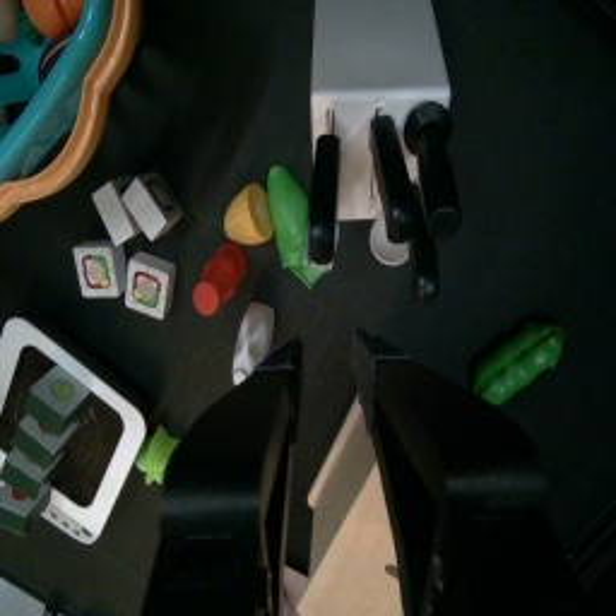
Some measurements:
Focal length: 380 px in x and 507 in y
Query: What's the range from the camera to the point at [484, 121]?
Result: Looks like 0.306 m.
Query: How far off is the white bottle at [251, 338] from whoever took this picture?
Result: Around 0.322 m.
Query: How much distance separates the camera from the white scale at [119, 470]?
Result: Roughly 0.393 m from the viewpoint.
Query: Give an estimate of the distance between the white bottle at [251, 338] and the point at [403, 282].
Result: Around 0.143 m.
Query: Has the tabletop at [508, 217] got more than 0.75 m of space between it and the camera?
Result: no
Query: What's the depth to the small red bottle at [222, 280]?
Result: 0.301 m or so.
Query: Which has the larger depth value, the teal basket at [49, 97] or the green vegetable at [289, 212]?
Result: The green vegetable is farther.
